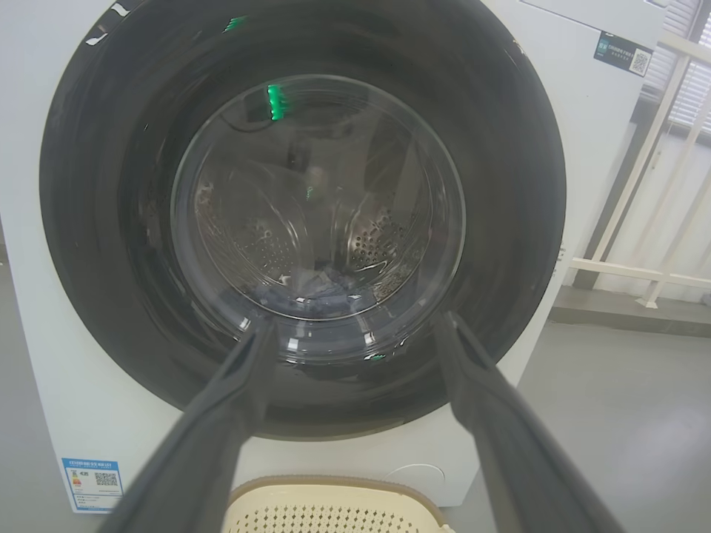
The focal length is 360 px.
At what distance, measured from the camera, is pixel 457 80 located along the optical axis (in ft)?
0.998

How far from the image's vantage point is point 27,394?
26.30 inches

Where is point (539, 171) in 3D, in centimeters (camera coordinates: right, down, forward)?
(17.5, -9.0, 33.6)

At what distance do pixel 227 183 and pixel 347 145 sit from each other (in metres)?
0.120

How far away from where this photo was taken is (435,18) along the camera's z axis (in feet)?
0.906

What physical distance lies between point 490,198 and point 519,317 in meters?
0.140

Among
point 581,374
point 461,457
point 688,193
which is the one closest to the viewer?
point 461,457

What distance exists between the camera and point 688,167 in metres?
1.455

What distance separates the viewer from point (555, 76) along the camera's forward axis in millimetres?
338

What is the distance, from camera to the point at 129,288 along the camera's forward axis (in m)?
0.341

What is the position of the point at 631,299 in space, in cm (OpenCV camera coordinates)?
(132.8, 15.7, 164.0)

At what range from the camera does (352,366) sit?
0.418m

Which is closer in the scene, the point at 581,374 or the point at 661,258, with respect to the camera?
the point at 581,374

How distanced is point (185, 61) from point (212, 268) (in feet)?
0.618

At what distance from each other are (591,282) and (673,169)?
588mm

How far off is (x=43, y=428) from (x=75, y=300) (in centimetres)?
46.6

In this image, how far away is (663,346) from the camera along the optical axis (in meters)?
1.387

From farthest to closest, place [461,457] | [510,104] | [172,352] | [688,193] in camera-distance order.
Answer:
[688,193]
[461,457]
[172,352]
[510,104]

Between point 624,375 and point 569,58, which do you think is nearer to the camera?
point 569,58

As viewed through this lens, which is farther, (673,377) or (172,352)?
(673,377)

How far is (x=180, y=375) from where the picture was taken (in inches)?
14.76

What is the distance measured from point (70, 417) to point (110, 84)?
1.226 feet

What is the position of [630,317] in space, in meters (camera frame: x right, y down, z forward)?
(1.190, 0.218, 1.469)
